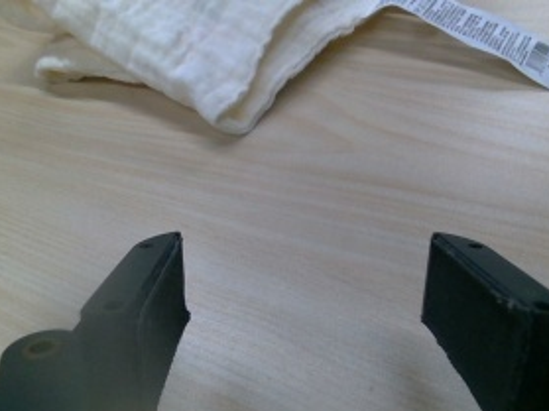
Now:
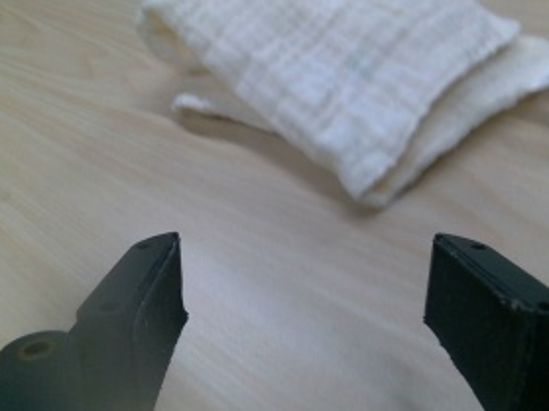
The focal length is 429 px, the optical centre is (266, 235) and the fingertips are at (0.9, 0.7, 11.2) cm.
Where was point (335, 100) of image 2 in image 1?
[186, 39]
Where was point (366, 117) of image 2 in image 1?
[217, 51]
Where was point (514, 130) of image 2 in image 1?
[356, 56]
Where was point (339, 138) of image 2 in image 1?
[191, 71]
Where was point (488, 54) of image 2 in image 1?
out of view
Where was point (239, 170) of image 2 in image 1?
[106, 122]
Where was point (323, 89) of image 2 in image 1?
[173, 30]
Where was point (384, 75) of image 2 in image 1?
[230, 13]
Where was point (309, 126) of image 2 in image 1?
[162, 64]
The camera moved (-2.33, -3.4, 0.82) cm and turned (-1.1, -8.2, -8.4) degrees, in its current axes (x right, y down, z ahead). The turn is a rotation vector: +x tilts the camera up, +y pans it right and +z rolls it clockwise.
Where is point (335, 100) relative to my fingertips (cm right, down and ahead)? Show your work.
In image 1: (186, 39)
Lens distortion: small
Without the rotation = (186, 39) rotated by (1.1, 8.2, 8.4) degrees = (277, 26)
Parallax in y = 26 − 100 = -74 px
Pixels from centre = 26 − 235 = -209 px
Depth = (focal length × move down − pixels from centre × move ahead) ÷ parallax = (429 × (-3.4) − (-209) × 0.82) ÷ (-74) = (-1458.6 − (-171.38)) ÷ (-74) = -1287.22 ÷ (-74) = 17.4 cm
Right of the camera = (x − centre x) × depth ÷ focal length = (335 − 266) × 17.4 ÷ 429 = 2.8 cm
Down from the camera = (y − centre y) × depth ÷ focal length = (100 − 235) × 17.4 ÷ 429 = -5.5 cm
From the fingertips = (right, down, depth) − fingertips = (2.8, -5.5, 17.4) − (0.9, 0.7, 11.2) = (1.9, -6.2, 6.2) cm
Between the fingers? no
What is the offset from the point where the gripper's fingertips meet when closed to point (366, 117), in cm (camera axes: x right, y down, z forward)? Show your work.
In image 1: (217, 51)
Lens distortion: small
Without the rotation = (217, 51) rotated by (1.1, 8.2, 8.4) degrees = (306, 41)
Parallax in y = 41 − 117 = -76 px
Pixels from centre = 41 − 235 = -194 px
Depth = (focal length × move down − pixels from centre × move ahead) ÷ parallax = (429 × (-3.4) − (-194) × 0.82) ÷ (-76) = (-1458.6 − (-159.08)) ÷ (-76) = -1299.52 ÷ (-76) = 17.1 cm
Right of the camera = (x − centre x) × depth ÷ focal length = (366 − 266) × 17.1 ÷ 429 = 4.0 cm
Down from the camera = (y − centre y) × depth ÷ focal length = (117 − 235) × 17.1 ÷ 429 = -4.7 cm
From the fingertips = (right, down, depth) − fingertips = (4.0, -4.7, 17.1) − (0.9, 0.7, 11.2) = (3.1, -5.4, 5.9) cm
Between the fingers? no
